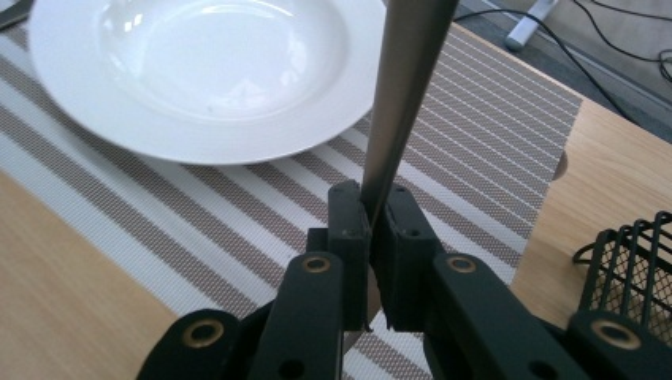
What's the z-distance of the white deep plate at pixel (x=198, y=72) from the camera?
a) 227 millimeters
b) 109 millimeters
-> a
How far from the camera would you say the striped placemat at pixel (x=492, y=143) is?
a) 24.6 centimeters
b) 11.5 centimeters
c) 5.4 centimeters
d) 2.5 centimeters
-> a
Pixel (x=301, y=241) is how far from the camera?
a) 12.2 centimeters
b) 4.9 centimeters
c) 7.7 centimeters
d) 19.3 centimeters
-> d
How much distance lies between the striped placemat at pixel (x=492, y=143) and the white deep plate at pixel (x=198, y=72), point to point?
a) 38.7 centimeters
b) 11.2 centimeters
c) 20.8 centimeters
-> c
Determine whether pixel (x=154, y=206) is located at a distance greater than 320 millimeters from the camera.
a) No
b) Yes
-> a
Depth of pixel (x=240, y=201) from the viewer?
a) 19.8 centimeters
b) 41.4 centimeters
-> a
